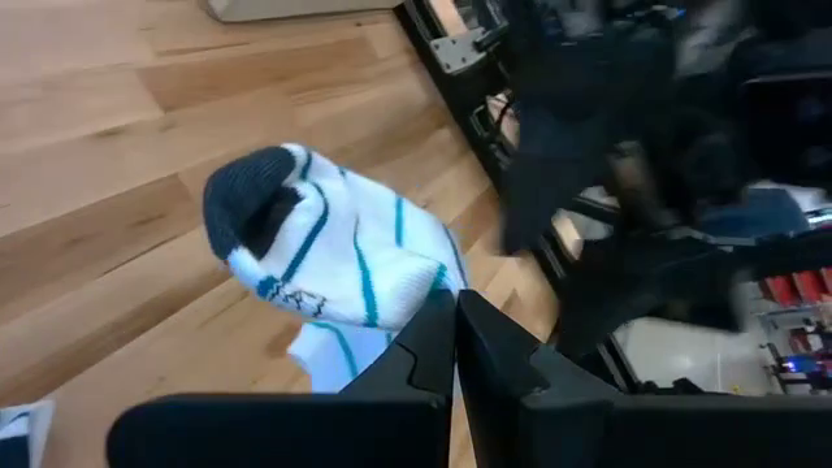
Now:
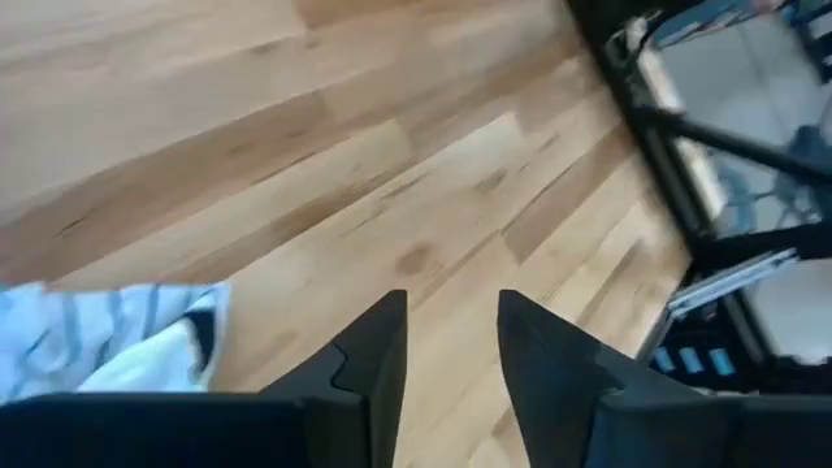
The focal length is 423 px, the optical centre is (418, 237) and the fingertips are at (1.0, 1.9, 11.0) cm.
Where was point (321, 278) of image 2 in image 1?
[178, 372]
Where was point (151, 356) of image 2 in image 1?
out of view
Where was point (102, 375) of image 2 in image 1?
out of view
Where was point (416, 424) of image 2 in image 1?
out of view
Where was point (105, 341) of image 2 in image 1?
out of view
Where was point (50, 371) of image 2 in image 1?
out of view
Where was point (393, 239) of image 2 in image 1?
[262, 320]
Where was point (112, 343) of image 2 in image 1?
out of view
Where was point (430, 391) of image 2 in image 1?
out of view
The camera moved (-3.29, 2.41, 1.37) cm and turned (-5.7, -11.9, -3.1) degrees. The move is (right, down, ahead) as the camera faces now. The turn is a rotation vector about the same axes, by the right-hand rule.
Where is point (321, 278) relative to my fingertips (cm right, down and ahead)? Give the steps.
Same point in image 1: (178, 372)
Lens distortion: small
With the camera's turn undone = (178, 372) rotated by (5.7, 11.9, 3.1) degrees = (282, 308)
Shift in x = 282 - 321 = -39 px
Pixels from centre = 282 - 418 = -136 px
Depth = (focal length × move right - pixels from centre × move ahead) / shift = (423 × (-3.29) - (-136) × 1.37) / (-39) = (-1391.67 - (-186.32)) / (-39) = -1205.35 / (-39) = 30.9 cm
Right of the camera = (x - centre x) × depth / focal length = (321 - 418) × 30.9 / 423 = -7.1 cm
Down from the camera = (y - centre y) × depth / focal length = (278 - 237) × 30.9 / 423 = 3.0 cm
Offset = (right, down, depth) - fingertips = (-7.1, 3.0, 30.9) - (1.0, 1.9, 11.0) = (-8.1, 1.1, 19.9) cm
Would the fingertips close on that exact spot? no
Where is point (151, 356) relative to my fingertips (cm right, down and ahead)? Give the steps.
Same point in image 1: out of view, so can't triangulate
Depth ≈ 21.3 cm
Right of the camera ≈ -13.7 cm
Down from the camera ≈ 6.1 cm
Offset = (right, down, depth) - fingertips = (-13.7, 6.1, 21.3) - (1.0, 1.9, 11.0) = (-14.7, 4.2, 10.3) cm
Would the fingertips close on that exact spot? no
